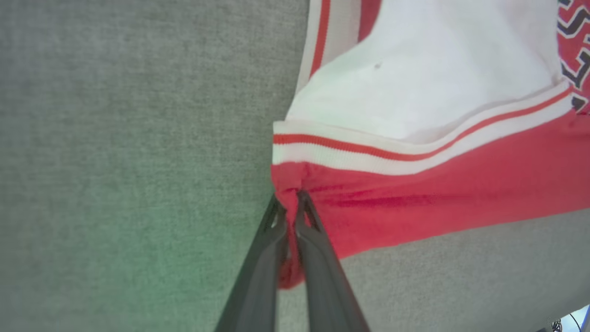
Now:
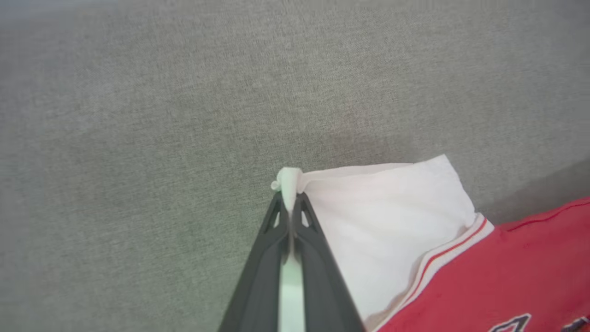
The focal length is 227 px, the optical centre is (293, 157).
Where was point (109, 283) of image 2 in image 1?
[160, 14]
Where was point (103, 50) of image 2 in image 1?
out of view
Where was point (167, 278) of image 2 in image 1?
[259, 40]
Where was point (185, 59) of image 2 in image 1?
out of view
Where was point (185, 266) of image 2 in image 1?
[290, 32]
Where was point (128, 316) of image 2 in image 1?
[178, 79]
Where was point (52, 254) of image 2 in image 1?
out of view
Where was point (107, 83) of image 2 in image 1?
out of view
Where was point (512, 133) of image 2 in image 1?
out of view
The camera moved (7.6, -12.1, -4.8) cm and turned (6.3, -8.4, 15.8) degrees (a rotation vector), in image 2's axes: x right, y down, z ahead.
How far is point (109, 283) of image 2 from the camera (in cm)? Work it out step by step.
Match in image 1: (160, 14)
Lens distortion: too large to triangulate
Depth ≈ 15.1 cm
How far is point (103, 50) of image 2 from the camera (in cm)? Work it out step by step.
Match in image 1: out of view, so can't triangulate
Depth ≈ 16.7 cm
